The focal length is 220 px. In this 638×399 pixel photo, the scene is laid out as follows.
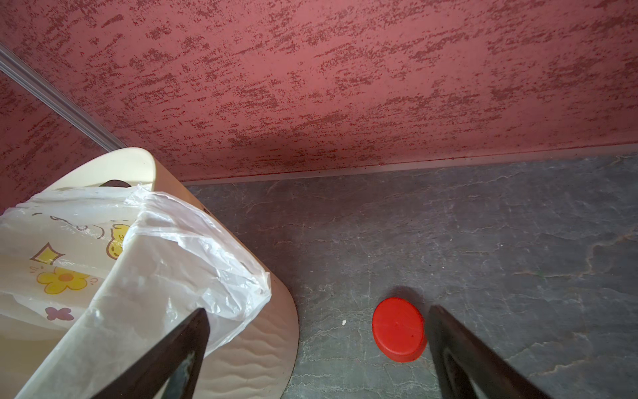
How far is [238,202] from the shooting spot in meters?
0.59

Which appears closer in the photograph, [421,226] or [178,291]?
[178,291]

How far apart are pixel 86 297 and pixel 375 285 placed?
0.38 metres

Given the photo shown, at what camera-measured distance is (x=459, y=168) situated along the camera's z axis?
419 millimetres

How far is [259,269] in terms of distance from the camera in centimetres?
14.9

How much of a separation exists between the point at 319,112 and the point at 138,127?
20.33 inches

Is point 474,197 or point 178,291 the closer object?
point 178,291

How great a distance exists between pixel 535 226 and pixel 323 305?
1.098 feet

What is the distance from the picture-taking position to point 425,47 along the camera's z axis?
1.031 ft

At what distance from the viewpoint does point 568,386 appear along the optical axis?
23.4 centimetres

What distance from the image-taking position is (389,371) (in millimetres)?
292

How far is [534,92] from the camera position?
0.33 metres

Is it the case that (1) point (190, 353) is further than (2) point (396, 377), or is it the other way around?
(2) point (396, 377)

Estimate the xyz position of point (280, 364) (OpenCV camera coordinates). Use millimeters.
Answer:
(-46, 207, 293)

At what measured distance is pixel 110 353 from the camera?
0.12 meters

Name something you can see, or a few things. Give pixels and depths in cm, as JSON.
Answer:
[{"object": "loose lid", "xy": [399, 330], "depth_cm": 28.7}]

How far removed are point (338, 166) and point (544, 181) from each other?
0.36m

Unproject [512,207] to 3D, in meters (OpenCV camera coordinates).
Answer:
(0.309, 0.019, 0.349)
